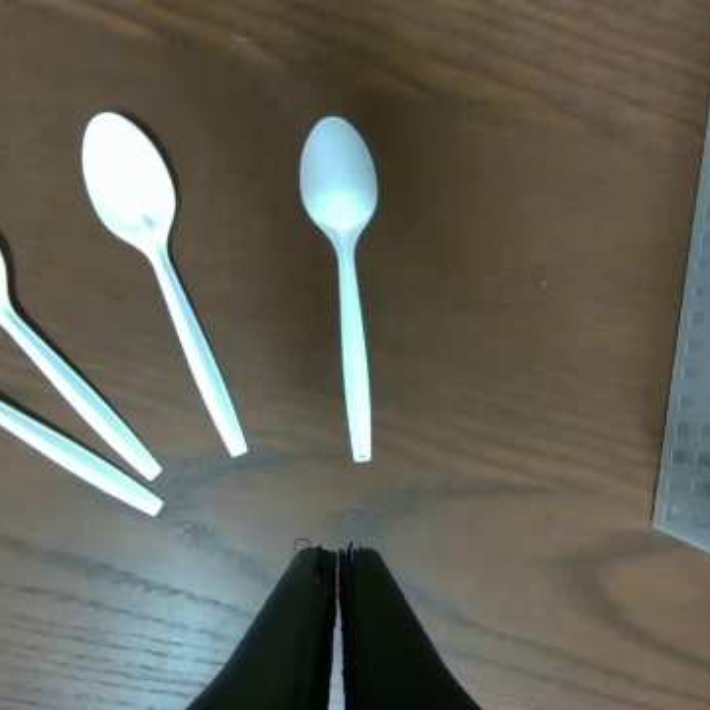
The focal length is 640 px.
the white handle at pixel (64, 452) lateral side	Left.
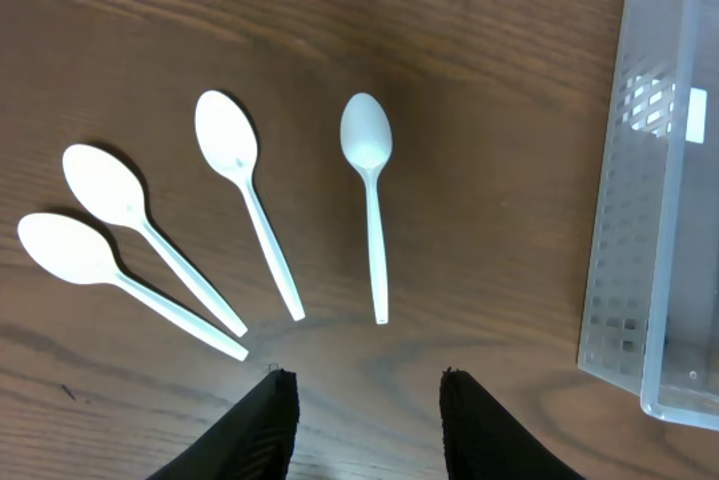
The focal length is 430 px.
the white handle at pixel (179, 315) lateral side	Left.
